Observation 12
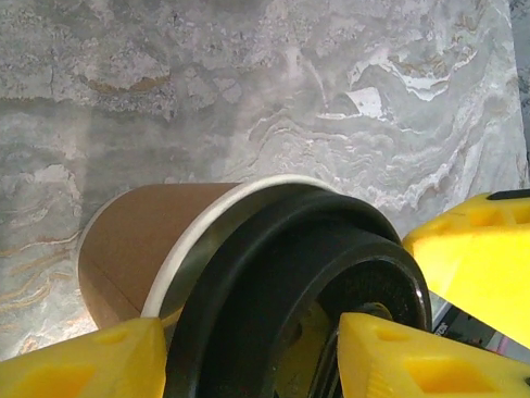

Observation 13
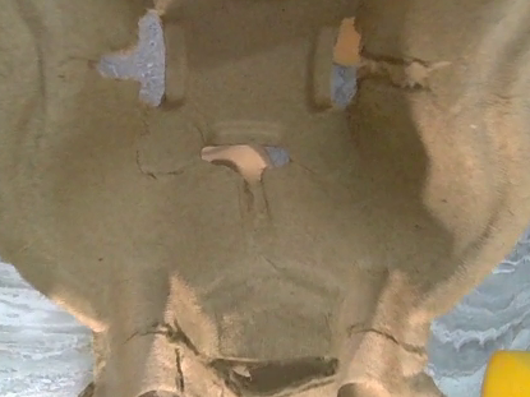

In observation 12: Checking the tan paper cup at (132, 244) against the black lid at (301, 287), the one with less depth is the black lid.
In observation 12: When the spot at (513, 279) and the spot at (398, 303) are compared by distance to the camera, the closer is the spot at (398, 303).
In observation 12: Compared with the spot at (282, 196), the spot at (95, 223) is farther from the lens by six centimetres.
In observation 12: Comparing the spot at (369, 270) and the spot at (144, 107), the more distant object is the spot at (144, 107).
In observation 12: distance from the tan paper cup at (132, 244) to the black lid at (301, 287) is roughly six centimetres
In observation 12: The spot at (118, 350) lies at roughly seven centimetres from the camera.
